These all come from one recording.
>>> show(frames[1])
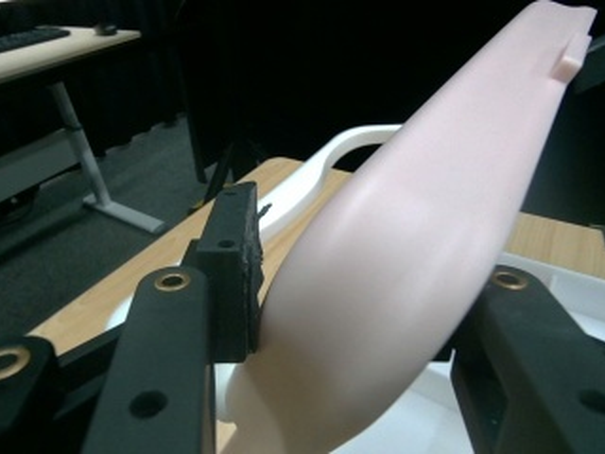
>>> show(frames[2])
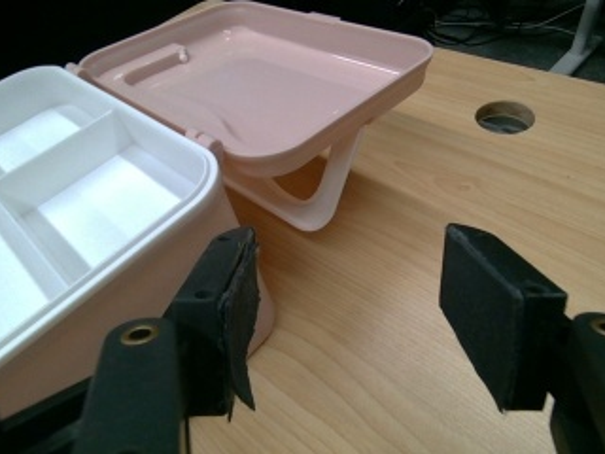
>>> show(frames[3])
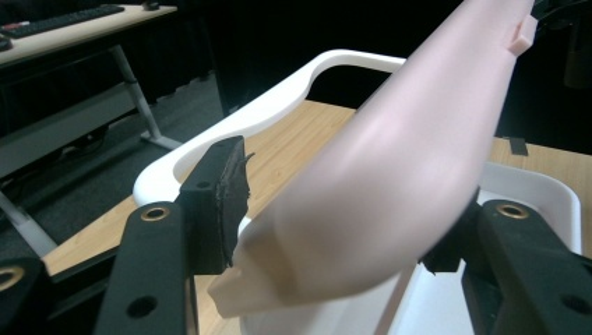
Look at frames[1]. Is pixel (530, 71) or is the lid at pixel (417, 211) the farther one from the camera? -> Pixel (530, 71)
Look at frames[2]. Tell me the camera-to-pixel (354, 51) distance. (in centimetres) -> 30.2 centimeters
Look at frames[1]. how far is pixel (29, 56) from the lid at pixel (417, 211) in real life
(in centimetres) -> 135.0 centimeters
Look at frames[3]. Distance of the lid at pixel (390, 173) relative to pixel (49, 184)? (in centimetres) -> 207.5 centimeters
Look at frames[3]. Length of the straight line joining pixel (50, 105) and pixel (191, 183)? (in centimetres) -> 211.4 centimeters
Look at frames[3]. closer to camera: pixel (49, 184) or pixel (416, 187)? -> Pixel (416, 187)
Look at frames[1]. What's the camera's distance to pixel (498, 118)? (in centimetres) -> 9.5 centimeters
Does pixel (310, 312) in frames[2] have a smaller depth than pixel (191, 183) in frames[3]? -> Nope
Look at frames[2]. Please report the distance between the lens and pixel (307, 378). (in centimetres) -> 24.5 centimeters
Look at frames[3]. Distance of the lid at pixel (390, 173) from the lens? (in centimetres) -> 6.8 centimeters
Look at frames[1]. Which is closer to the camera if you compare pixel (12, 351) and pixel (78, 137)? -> Pixel (12, 351)
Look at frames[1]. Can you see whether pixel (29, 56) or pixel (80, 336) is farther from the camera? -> Pixel (29, 56)
